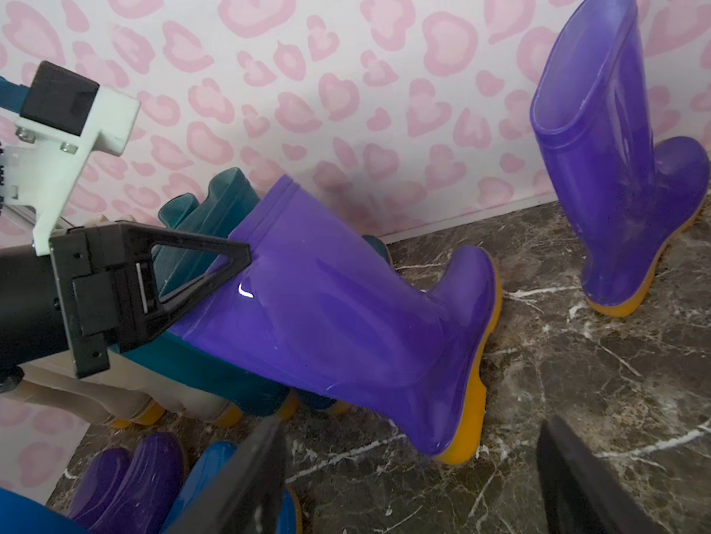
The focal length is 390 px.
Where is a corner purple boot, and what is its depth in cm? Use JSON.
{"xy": [630, 191], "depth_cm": 34.0}
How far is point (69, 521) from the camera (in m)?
0.336
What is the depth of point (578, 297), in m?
0.459
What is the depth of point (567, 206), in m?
0.307
